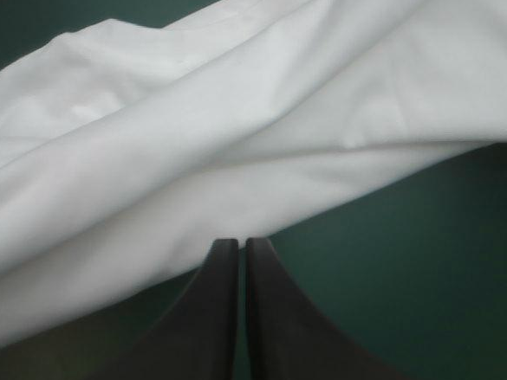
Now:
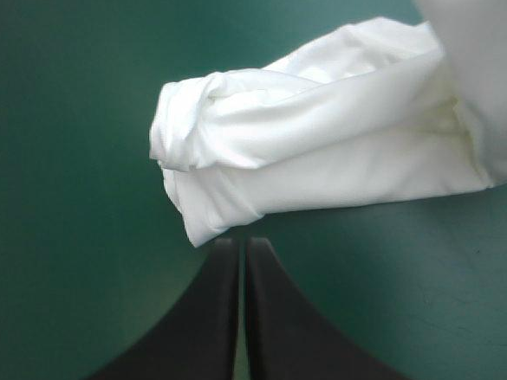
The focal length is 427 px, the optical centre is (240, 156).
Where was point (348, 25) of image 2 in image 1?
[65, 35]
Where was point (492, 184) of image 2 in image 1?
[280, 225]
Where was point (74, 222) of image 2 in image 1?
out of view
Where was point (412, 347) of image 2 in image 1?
out of view
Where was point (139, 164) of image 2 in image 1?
out of view
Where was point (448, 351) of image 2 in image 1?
out of view
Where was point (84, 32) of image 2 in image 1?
out of view
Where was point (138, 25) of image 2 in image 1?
out of view
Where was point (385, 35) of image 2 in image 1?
[121, 46]
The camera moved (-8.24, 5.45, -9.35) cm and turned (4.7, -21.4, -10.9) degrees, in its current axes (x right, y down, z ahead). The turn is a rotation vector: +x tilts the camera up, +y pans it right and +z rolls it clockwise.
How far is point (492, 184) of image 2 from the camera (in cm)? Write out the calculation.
Same point in image 1: (280, 225)
Lens distortion: small
Without the rotation = (280, 225) rotated by (-4.7, 21.4, 10.9) degrees = (437, 295)
Disparity in y = 295 - 184 = 111 px
Pixels from centre = 295 - 156 = 139 px
Depth = (focal length × move down - pixels from centre × move ahead) / disparity = (427 × 5.45 - 139 × (-9.35)) / 111 = (2327.15 - (-1299.65)) / 111 = 3626.8 / 111 = 32.7 cm
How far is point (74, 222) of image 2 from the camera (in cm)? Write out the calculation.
Same point in image 1: out of view, so can't triangulate
Estimated depth ≈ 42.8 cm
